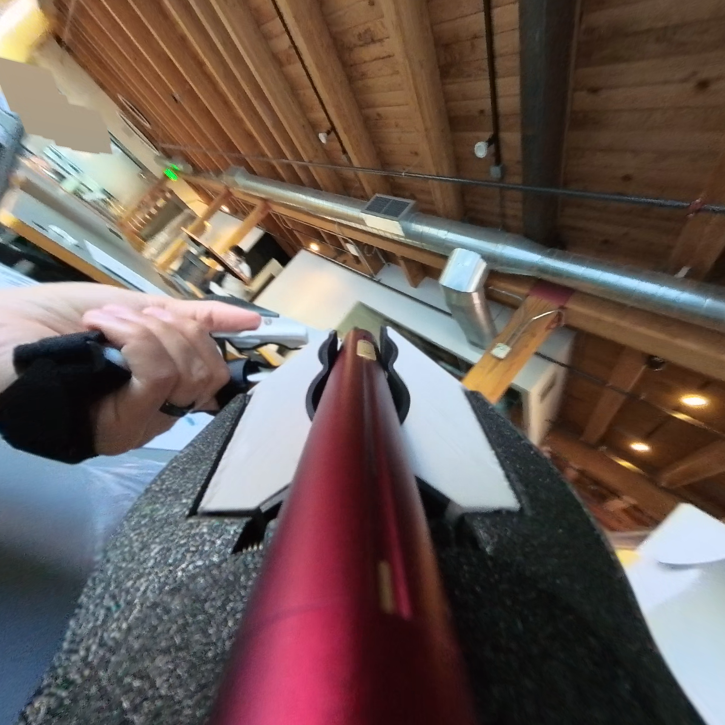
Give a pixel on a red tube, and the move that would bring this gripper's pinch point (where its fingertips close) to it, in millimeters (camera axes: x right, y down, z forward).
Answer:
(353, 529), offset (-1, 40, -107)

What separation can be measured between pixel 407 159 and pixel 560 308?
239.8 cm

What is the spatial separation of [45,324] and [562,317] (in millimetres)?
3511

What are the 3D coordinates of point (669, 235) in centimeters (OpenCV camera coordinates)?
(239.6, -98.8, 237.3)

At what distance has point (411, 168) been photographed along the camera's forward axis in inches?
142.52

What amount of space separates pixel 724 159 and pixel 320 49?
331.1 centimetres

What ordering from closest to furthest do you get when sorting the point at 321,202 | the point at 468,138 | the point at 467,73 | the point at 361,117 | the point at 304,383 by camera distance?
the point at 304,383 < the point at 467,73 < the point at 468,138 < the point at 361,117 < the point at 321,202

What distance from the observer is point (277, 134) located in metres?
4.432

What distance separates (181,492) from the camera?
6.6 cm

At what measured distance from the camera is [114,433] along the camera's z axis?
0.146m

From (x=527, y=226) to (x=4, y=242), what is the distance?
3.285 meters

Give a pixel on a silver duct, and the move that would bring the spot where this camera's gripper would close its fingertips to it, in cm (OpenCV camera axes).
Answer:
[549, 251], offset (160.0, -93.5, 244.7)

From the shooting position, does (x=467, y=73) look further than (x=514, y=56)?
Yes

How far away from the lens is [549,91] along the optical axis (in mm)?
1876

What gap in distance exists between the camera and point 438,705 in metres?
0.037

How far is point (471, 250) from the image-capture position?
3.034 metres

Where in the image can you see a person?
[237,263]

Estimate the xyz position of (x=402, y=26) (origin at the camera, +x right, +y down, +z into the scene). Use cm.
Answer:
(28.5, -240.7, 217.8)

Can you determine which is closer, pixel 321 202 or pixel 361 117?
pixel 361 117

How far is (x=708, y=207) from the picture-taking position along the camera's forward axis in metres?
1.587
